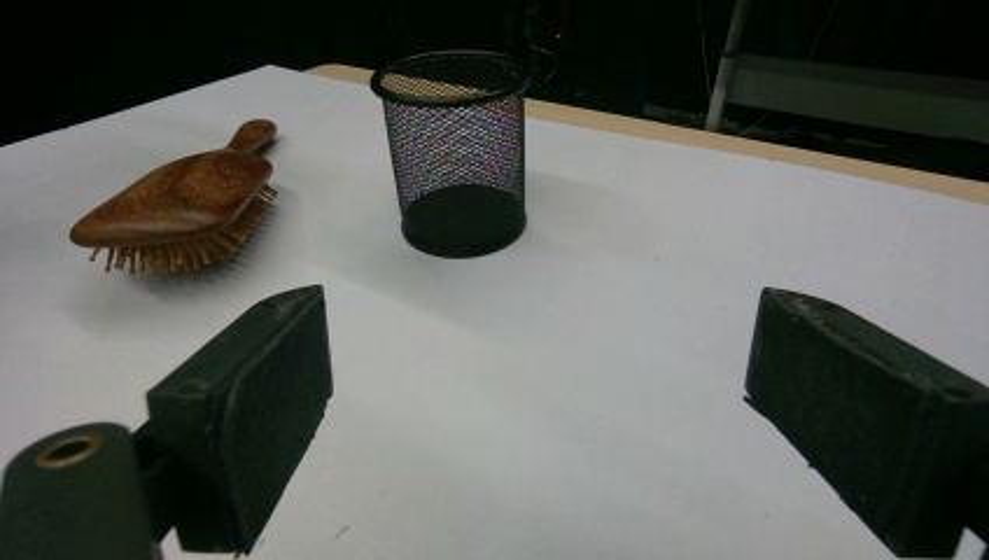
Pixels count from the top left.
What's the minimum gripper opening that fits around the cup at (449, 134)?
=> The true width of the cup at (449, 134) is 7.5 centimeters.
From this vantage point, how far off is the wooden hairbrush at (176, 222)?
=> From the lens, the wooden hairbrush at (176, 222) is about 26.7 centimeters away.
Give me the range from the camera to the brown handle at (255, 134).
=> Seen from the camera, the brown handle at (255, 134) lies at a depth of 43.1 centimeters.
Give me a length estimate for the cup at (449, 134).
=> Lengthwise, the cup at (449, 134) comes in at around 12.6 centimeters.
